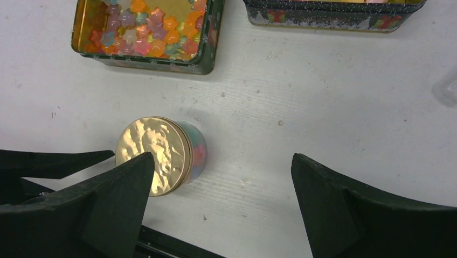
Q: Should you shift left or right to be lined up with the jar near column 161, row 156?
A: left
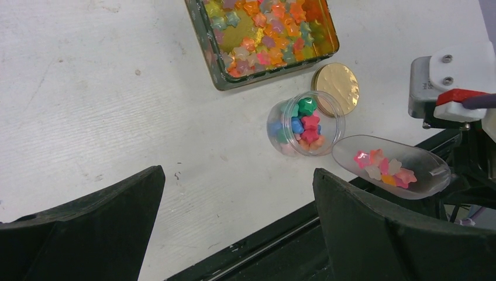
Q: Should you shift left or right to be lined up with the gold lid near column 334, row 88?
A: right
